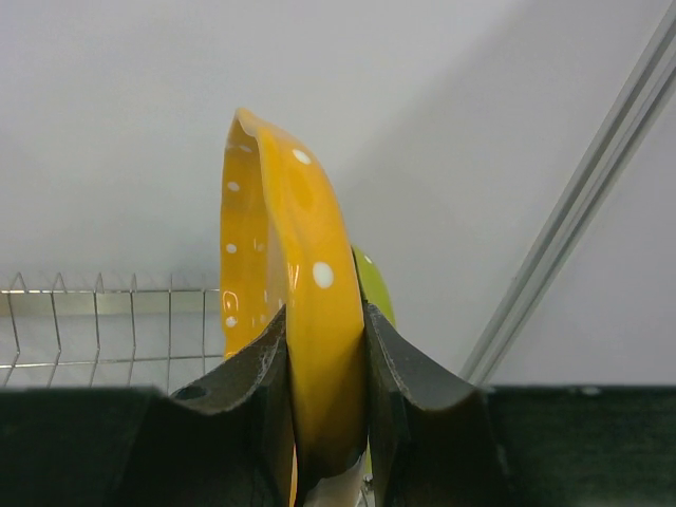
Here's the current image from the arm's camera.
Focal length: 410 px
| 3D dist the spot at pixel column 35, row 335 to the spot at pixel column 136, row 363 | 97 millimetres |
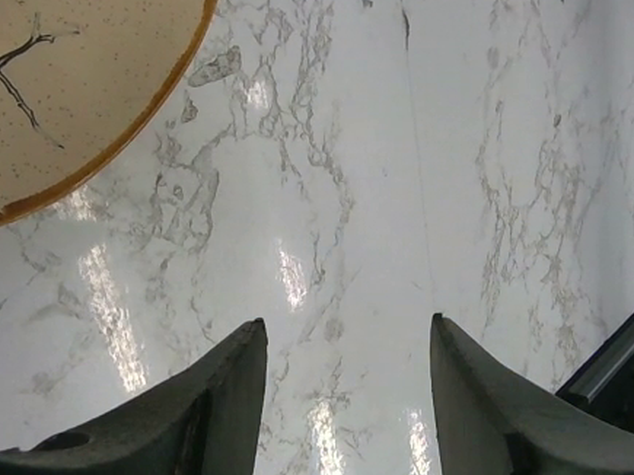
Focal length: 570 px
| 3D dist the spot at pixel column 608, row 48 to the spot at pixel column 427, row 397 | 319 millimetres |
